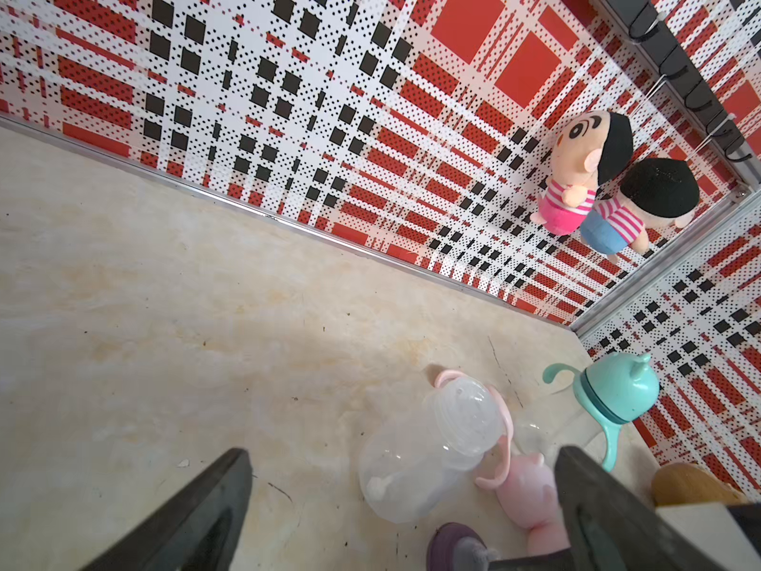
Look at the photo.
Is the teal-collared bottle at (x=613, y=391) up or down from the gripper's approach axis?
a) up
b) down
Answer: b
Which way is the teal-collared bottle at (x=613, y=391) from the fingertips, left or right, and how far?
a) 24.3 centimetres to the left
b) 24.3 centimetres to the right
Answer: b
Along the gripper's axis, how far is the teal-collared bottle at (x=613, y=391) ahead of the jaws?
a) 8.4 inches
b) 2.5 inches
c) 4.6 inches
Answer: a
